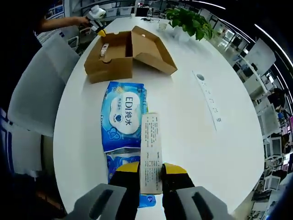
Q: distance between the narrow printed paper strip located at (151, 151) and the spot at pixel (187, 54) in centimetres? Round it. Roughly 58cm in a straight line.
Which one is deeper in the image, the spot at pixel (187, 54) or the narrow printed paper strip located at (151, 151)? I'd go with the spot at pixel (187, 54).
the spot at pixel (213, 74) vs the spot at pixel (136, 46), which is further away My answer is the spot at pixel (213, 74).
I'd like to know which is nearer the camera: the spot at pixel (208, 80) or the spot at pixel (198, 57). I'd say the spot at pixel (208, 80).
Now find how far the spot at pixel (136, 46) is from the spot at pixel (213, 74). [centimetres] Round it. Best guess: 43cm.
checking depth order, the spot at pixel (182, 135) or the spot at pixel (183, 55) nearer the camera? That would be the spot at pixel (182, 135).
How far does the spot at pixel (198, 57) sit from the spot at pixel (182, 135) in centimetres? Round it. Close to 51cm.
